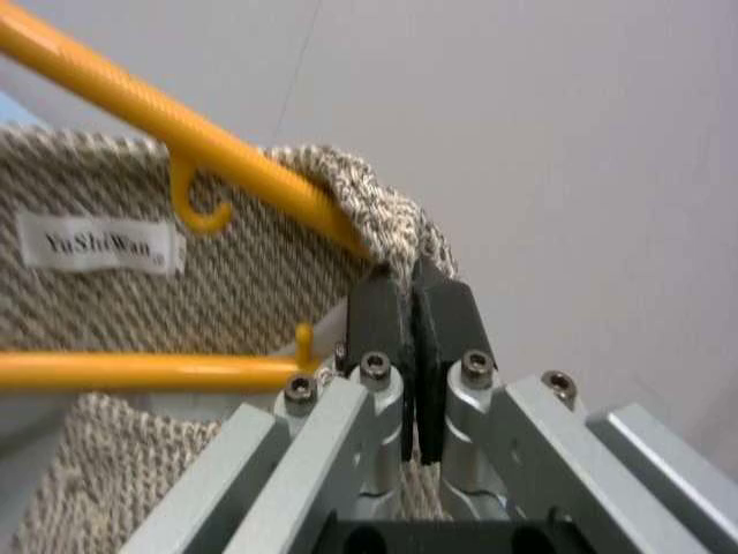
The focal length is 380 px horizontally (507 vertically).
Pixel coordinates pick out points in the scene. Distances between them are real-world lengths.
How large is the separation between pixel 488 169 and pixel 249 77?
353 millimetres

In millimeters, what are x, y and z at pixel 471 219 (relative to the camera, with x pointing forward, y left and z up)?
(522, -147, 62)

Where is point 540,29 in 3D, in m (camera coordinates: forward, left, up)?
(0.457, -0.215, 0.230)

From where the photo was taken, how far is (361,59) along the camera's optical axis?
1.647 feet

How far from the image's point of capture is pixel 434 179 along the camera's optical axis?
0.521m

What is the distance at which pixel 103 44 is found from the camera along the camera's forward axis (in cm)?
58.3

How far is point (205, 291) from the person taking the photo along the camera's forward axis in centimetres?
17.5

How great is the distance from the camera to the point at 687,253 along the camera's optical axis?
47.5cm

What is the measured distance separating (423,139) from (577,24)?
207 mm

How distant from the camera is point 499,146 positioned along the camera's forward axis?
49.3cm

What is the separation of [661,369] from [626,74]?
29.8 cm

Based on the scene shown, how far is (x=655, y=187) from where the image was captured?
0.467 m

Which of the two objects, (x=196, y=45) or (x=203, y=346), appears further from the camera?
(x=196, y=45)

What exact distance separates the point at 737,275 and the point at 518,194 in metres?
0.278

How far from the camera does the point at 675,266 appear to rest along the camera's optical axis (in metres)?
0.480

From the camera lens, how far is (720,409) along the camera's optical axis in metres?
0.497

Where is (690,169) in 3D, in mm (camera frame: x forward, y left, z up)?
(457, -400, 102)

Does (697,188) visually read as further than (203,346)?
Yes

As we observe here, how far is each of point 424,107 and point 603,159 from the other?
233 mm

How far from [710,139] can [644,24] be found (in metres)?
0.133

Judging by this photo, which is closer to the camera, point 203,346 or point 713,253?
point 203,346
